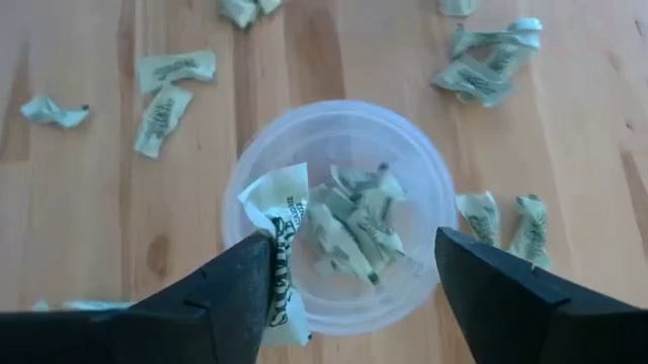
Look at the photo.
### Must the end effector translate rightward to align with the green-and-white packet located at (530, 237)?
yes

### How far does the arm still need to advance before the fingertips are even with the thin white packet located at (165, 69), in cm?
Along the tool axis, the thin white packet located at (165, 69) sits beyond the tool tip by 18.7 centimeters.

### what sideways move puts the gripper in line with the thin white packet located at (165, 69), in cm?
The lateral shift required before the jaws line up with the thin white packet located at (165, 69) is 14.7 centimeters to the left.

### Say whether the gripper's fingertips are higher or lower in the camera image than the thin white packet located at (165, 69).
The gripper's fingertips are lower in the camera image.

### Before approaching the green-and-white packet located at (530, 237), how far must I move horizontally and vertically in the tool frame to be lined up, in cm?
In gripper coordinates, pointing the fingers straight at the green-and-white packet located at (530, 237) calls for a shift of 11.8 centimeters to the right and 5.1 centimeters down.

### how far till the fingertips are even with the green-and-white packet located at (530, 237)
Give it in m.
The gripper's remaining advance to be level with the green-and-white packet located at (530, 237) is 0.090 meters.

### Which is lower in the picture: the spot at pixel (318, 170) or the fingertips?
The fingertips are lower in the picture.

